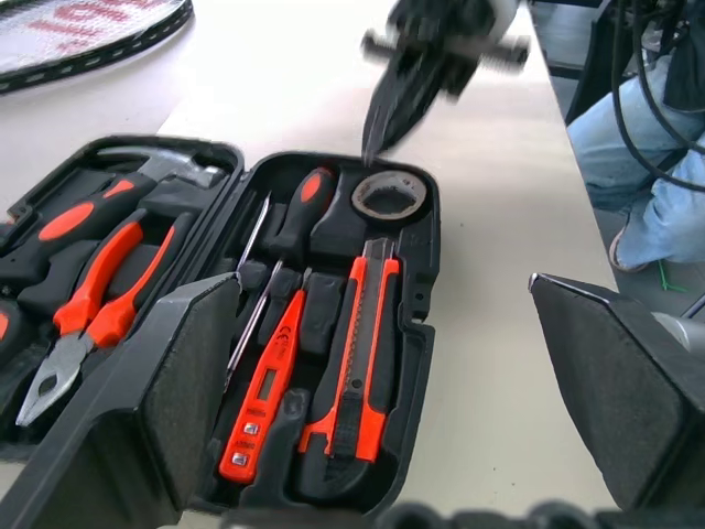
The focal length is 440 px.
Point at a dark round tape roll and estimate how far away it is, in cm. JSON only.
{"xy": [389, 196], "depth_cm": 31.8}
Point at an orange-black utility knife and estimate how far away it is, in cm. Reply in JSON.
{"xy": [358, 363], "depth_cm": 22.4}
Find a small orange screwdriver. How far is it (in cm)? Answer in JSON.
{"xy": [269, 385], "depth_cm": 21.8}
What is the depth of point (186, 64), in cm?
52.2
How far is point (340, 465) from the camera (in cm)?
19.5
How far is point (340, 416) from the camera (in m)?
0.21
